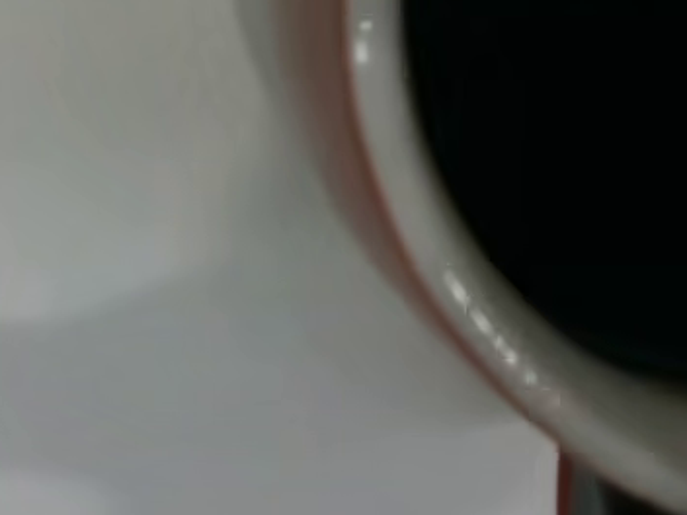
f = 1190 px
<question>depth of the spot at pixel (x=32, y=63)</question>
<answer>Roughly 17.2 cm</answer>
<question>What distance is the spot at pixel (x=422, y=375) from the camera at?</question>
<answer>Roughly 18.5 cm</answer>
<question>Judge whether the spot at pixel (x=426, y=361) lies more than 46 cm away from the camera. True or false?</question>
<answer>False</answer>
<question>What's the spatial distance between the spot at pixel (x=209, y=395) and the spot at pixel (x=422, y=375)?</question>
<answer>Roughly 3.3 cm</answer>
<question>In the actual world, the spot at pixel (x=520, y=484) is how far from the spot at pixel (x=426, y=361)?</question>
<answer>Roughly 2.5 cm</answer>
<question>How far is the spot at pixel (x=520, y=484) from where the picture was taken?</question>
<answer>Roughly 19.0 cm</answer>
<question>Is the spot at pixel (x=63, y=412) less than 30 cm from the camera? True or false?</question>
<answer>True</answer>
<question>Depth reading at the spot at pixel (x=352, y=299)?</question>
<answer>Roughly 18.2 cm</answer>
